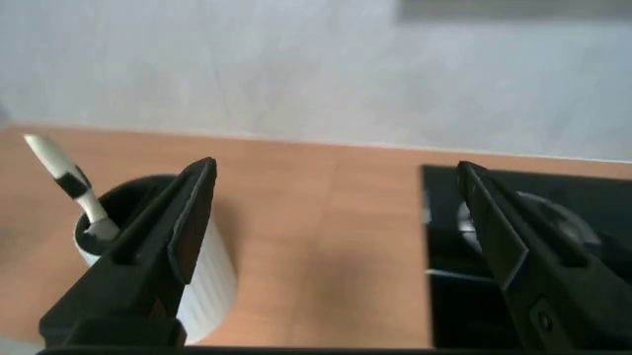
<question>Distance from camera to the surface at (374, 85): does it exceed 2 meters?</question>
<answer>Nope</answer>
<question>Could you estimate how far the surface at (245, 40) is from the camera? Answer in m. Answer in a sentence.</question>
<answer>I'd estimate 0.732 meters.</answer>
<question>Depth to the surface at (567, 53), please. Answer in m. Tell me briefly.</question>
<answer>About 0.608 meters.</answer>
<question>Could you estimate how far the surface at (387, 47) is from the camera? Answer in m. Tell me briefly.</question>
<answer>0.674 meters from the camera.</answer>
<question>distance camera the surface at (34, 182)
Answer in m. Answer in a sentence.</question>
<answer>The surface at (34, 182) sits about 0.843 meters away.</answer>
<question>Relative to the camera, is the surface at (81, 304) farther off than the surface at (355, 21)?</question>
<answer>Nope</answer>
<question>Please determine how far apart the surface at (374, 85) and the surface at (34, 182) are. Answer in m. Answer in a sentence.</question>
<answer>The distance is about 0.917 meters.</answer>
